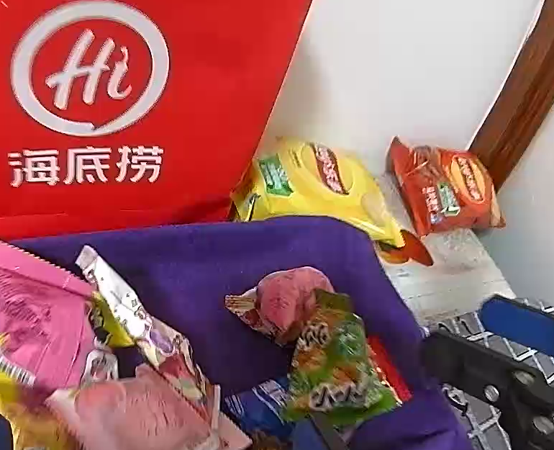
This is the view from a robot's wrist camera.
Of the spot at pixel (260, 99) and the spot at pixel (167, 346), the camera is closer to the spot at pixel (167, 346).
The distance from the camera to the spot at pixel (467, 283) comes out to 18.7 in.
When the spot at pixel (269, 58) and the spot at pixel (254, 276) are compared by camera distance, the farther is the spot at pixel (254, 276).
Between the spot at pixel (62, 378) and the spot at pixel (468, 11), the one lying at greater depth is the spot at pixel (468, 11).
